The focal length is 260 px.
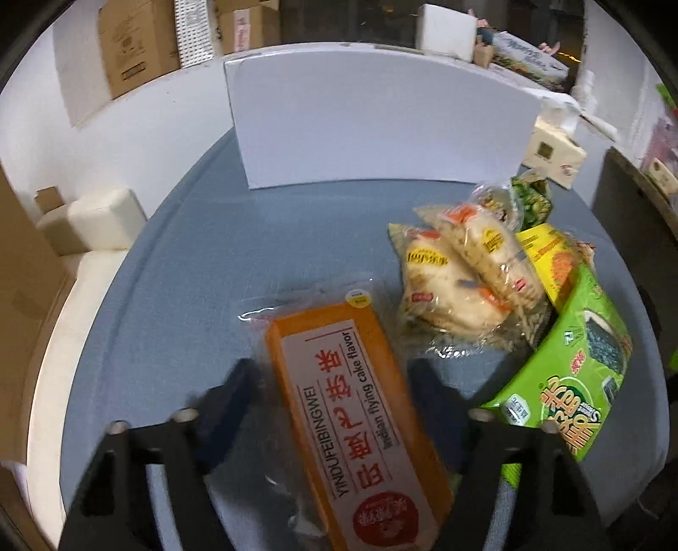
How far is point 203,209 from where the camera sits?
0.652ft

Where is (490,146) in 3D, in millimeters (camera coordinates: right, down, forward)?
(150, -142, 189)

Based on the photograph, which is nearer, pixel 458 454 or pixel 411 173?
pixel 458 454

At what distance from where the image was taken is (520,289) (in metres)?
0.110

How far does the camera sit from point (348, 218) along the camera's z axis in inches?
7.35

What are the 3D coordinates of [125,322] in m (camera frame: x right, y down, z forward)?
(-0.143, 0.020, 0.135)

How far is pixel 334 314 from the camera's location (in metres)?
0.117

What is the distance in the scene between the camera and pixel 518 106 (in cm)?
14.7

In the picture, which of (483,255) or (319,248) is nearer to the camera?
(483,255)

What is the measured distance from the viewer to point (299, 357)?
0.346ft

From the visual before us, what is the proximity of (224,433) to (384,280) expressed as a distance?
0.119 metres

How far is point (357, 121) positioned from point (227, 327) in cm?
17.6

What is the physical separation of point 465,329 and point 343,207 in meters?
0.126

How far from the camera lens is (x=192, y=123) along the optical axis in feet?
1.278

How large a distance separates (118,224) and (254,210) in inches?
23.62

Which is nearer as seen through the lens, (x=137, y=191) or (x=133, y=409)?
(x=133, y=409)

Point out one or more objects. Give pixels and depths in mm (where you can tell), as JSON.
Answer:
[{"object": "orange pack", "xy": [360, 411], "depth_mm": 93}, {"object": "green seaweed-type bag", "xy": [568, 373]}, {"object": "blue worktop", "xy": [178, 263], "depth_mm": 164}]

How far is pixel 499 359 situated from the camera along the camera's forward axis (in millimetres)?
123
